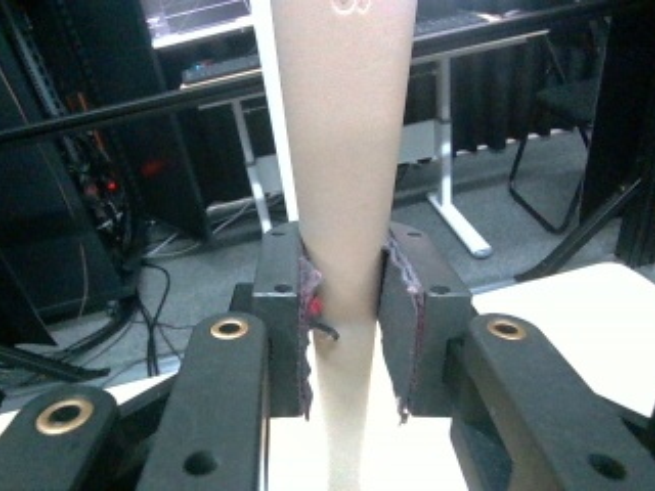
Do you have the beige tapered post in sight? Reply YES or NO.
YES

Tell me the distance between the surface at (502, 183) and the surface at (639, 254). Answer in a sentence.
I get 2.5 feet.

